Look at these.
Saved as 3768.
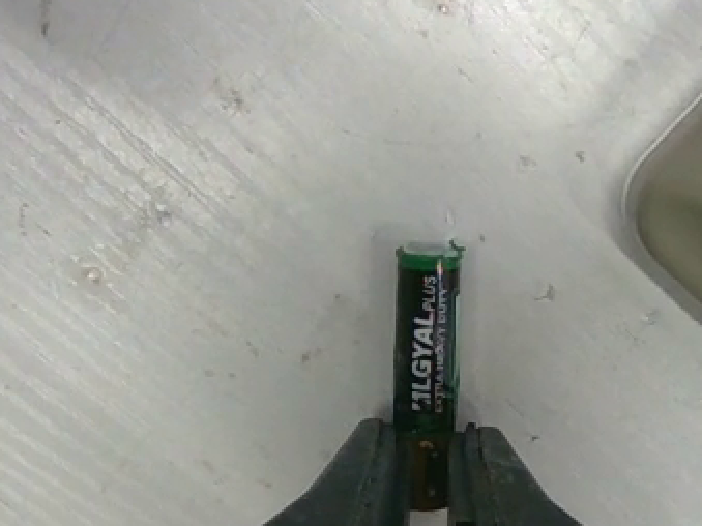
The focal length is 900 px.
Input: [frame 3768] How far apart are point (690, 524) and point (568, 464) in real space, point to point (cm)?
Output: ~2.5 cm
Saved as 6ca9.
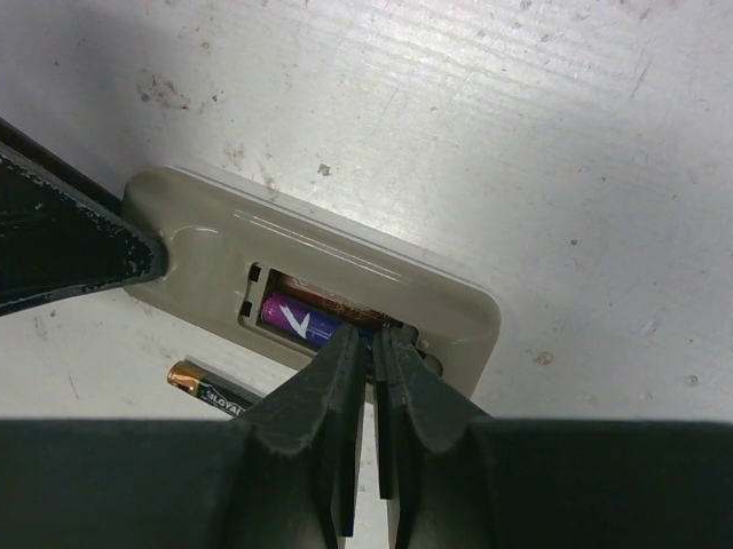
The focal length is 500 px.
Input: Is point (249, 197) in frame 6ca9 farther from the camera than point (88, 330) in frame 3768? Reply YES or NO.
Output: YES
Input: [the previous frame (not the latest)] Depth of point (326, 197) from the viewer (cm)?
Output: ~14.2 cm
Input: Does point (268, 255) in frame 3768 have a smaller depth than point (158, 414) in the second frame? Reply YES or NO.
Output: YES
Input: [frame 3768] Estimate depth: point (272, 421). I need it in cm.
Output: ~15.1 cm
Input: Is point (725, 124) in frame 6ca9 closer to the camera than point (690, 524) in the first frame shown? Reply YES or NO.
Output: YES
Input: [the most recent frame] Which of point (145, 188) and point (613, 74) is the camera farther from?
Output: Point (145, 188)
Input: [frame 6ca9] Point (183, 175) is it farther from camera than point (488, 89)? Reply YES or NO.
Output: YES
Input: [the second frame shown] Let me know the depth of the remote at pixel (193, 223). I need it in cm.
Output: ~16.0 cm
